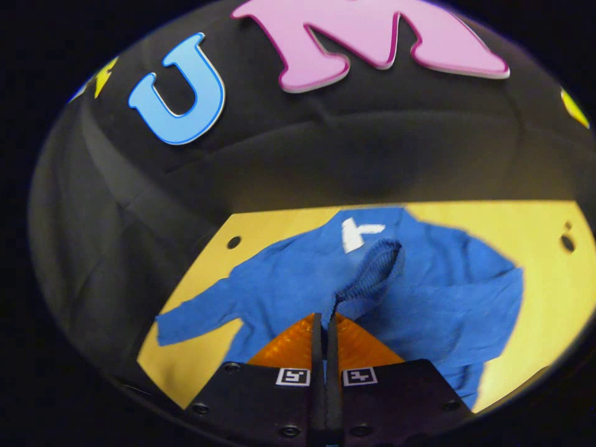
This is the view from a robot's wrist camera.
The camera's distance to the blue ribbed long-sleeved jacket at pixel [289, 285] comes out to 355mm.
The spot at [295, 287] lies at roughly 347mm from the camera.
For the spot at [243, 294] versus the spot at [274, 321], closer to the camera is the spot at [274, 321].
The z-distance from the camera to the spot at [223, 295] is 392mm.
